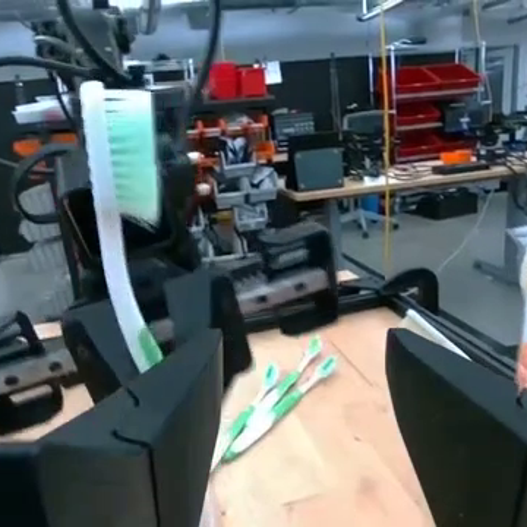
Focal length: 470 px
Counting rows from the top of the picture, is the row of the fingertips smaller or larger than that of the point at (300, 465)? The row number is smaller for the fingertips.
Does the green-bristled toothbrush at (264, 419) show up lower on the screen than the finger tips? Yes.
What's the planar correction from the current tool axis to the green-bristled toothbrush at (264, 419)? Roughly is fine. The gripper should go 0.01 meters to the left and 0.25 meters down.
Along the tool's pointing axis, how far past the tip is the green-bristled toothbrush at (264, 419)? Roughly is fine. The green-bristled toothbrush at (264, 419) is 0.29 meters ahead.
